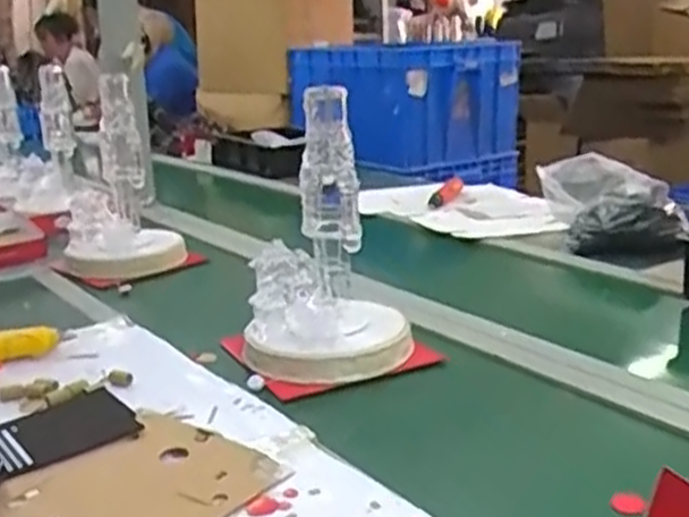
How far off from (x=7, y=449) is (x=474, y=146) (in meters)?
1.951

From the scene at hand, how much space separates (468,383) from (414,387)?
0.066 m

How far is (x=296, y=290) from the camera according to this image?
113.8cm

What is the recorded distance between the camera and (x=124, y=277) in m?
1.511

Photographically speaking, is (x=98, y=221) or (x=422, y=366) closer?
(x=422, y=366)

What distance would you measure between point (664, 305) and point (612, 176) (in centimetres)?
25.1

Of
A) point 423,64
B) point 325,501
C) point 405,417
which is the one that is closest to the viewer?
point 325,501

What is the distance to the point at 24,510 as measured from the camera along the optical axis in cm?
77.4

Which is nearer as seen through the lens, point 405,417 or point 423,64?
point 405,417

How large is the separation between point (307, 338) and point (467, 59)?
1719mm

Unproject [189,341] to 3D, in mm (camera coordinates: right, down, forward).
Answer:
(-264, 142, 1480)

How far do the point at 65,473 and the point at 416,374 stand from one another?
44.0 centimetres

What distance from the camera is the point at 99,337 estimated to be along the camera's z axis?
1.198m

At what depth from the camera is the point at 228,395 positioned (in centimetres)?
97.2

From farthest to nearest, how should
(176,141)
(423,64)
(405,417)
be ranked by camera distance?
(176,141) → (423,64) → (405,417)

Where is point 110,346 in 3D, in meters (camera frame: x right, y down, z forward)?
(-0.321, 0.121, 1.187)

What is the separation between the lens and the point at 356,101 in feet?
8.208

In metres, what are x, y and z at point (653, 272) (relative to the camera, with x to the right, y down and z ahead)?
(0.526, 0.024, 1.496)

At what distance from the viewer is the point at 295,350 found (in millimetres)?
1050

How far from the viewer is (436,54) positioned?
2510mm

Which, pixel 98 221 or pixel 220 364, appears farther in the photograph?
pixel 98 221

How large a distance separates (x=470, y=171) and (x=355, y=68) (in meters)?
0.465

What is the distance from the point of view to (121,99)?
1490 millimetres
